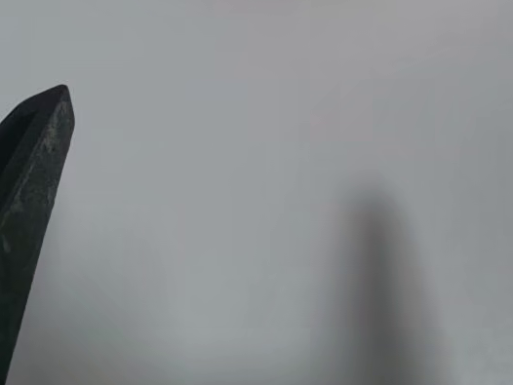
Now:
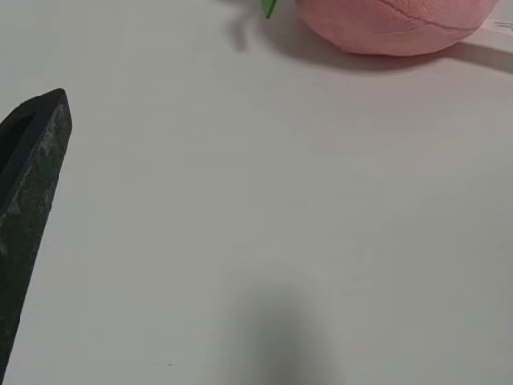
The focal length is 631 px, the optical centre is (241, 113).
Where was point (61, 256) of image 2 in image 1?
hidden
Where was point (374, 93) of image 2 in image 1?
out of view
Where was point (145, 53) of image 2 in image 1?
out of view
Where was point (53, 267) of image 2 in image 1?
hidden
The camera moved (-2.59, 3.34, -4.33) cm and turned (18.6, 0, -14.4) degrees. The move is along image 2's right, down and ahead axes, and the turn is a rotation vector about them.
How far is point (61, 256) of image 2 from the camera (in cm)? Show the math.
Same point in image 1: hidden, so can't triangulate
Estimated depth ≈ 23.5 cm
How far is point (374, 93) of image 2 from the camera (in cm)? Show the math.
Same point in image 1: out of view, so can't triangulate
Estimated depth ≈ 30.2 cm
